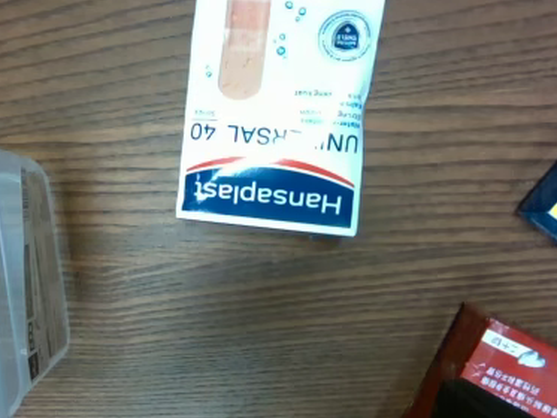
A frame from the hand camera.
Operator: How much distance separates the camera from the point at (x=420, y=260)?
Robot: about 26 centimetres
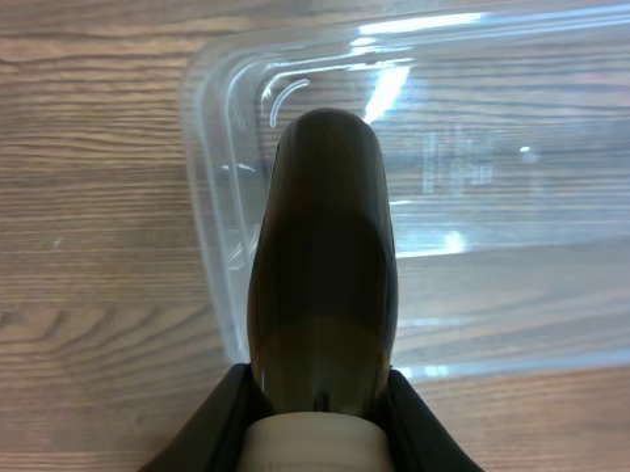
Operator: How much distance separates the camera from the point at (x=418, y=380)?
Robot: about 29 centimetres
